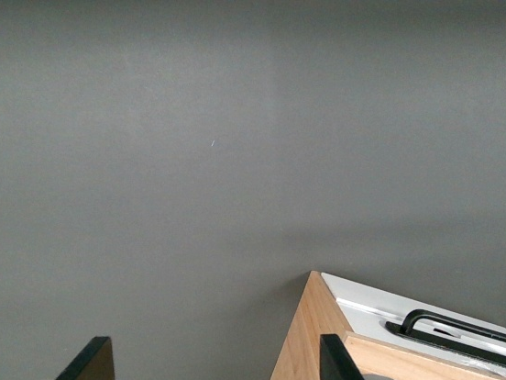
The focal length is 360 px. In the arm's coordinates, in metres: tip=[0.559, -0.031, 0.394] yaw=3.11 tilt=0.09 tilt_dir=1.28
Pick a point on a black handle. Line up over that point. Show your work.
Black handle: pixel (405, 330)
Spot straight below the gripper: (239, 219)
Error right in the image ≈ 0.199 m
Error up in the image ≈ -0.112 m
Image right, in the arm's axes = (cos(yaw), sin(yaw)) = (cos(3.11), sin(3.11)) = (-1.000, 0.032)
Image up, in the arm's axes = (-sin(yaw), cos(yaw)) = (-0.032, -1.000)
Move = error right × image right + error up × image up = 0.199 × (-1.000, 0.032) + (-0.112) × (-0.032, -1.000) = (-0.195, 0.118) m
Target = tip + move = (0.559, -0.031) + (-0.195, 0.118) = (0.364, 0.087) m
Distance to move = √((-0.195)² + 0.118²) = 0.228 m
Lined up before the move (within 0.02 m)? 0.228 ≥ 0.02, so no
